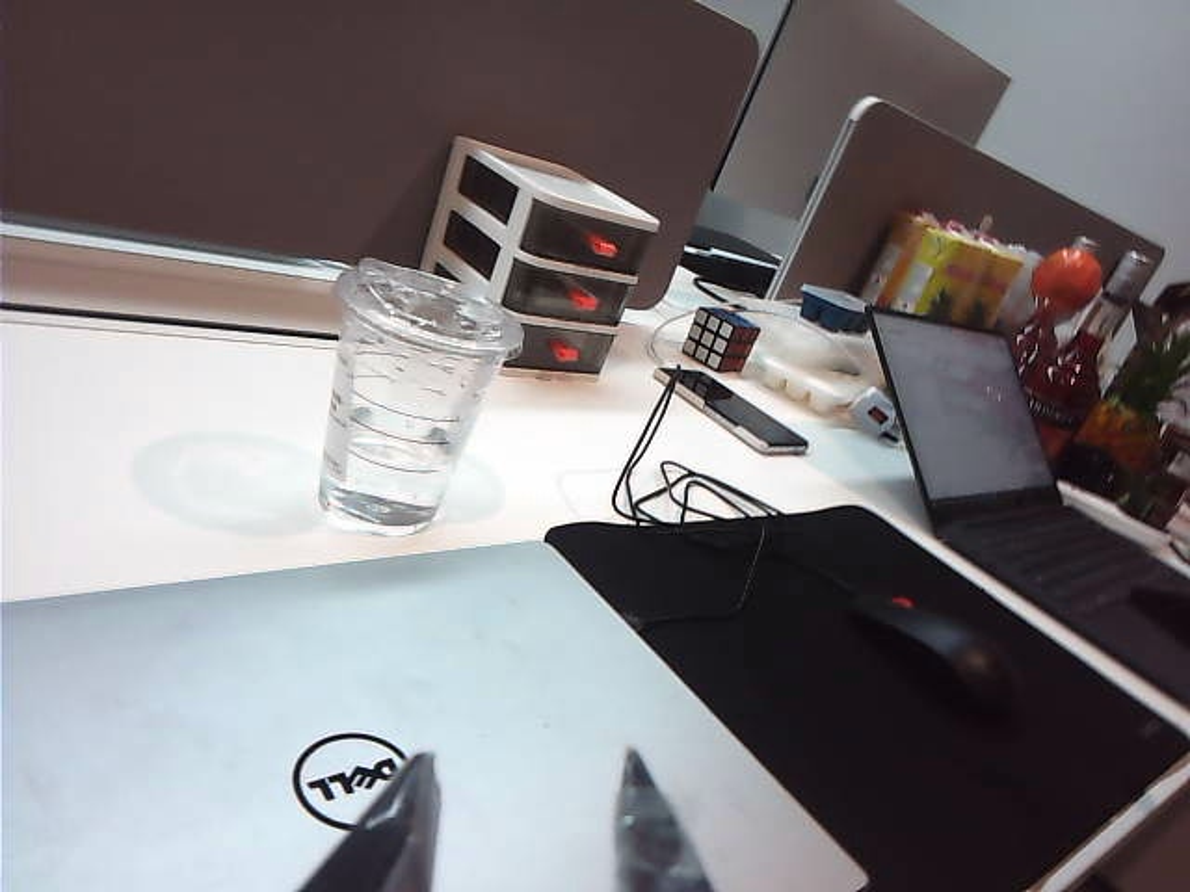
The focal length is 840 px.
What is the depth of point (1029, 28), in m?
1.875
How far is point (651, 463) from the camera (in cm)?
66.3
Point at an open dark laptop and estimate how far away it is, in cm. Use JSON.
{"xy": [967, 411], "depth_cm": 85.0}
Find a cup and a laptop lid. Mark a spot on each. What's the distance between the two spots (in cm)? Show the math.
Cup: at (411, 398), depth ≈ 40.8 cm
Laptop lid: at (188, 707), depth ≈ 28.2 cm
Gap in the image plane ≈ 11.9 cm
Depth gap = 40.8 − 28.2 = 12.6 cm
Straight-line distance = √(gap in the image plane² + depth gap²) = √(11.9² + 12.6²) = 17.3 cm
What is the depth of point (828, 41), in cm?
133.9
